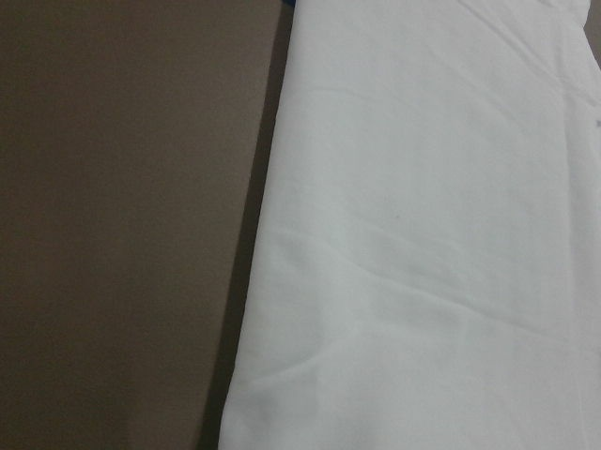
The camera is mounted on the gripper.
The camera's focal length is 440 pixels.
The point at x=554, y=286 lies at roughly 0.311 metres from the camera.
The point at x=417, y=31 lies at roughly 0.298 metres from the camera.
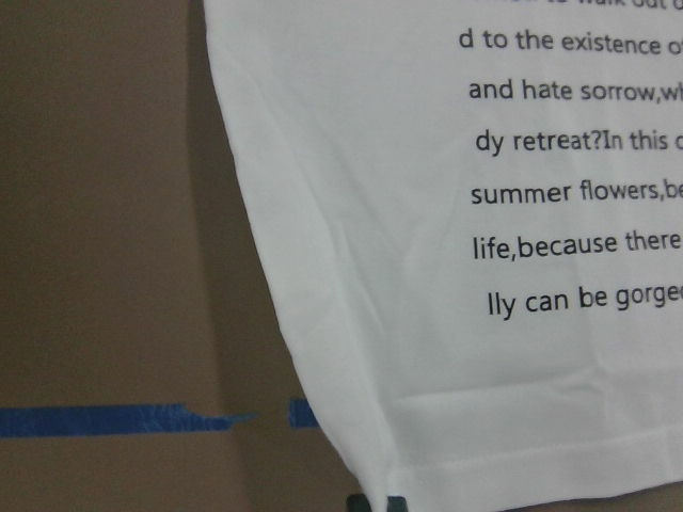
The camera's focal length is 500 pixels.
The point at x=218, y=137 lies at roughly 0.189 metres from the camera.
The point at x=95, y=49 lies at roughly 0.185 metres from the camera.
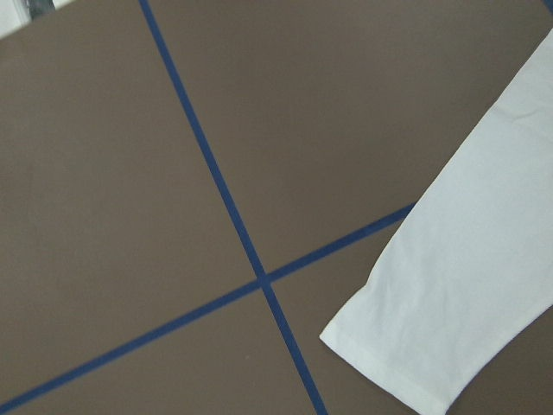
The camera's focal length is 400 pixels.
The point at x=438, y=50 lies at roughly 0.432 metres from the camera.
The point at x=448, y=111 lies at roughly 0.420 metres from the camera.
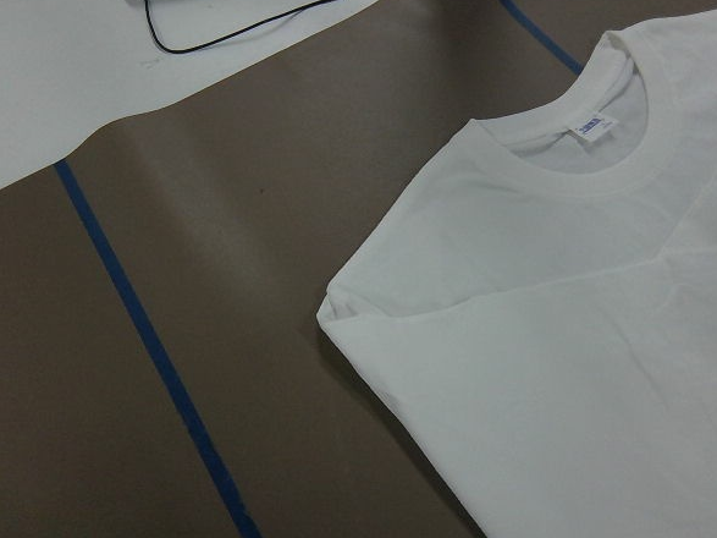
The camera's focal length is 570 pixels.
The point at x=97, y=311 lies at roughly 0.389 metres from the camera.
The point at x=155, y=363 lies at roughly 0.372 metres from the camera.
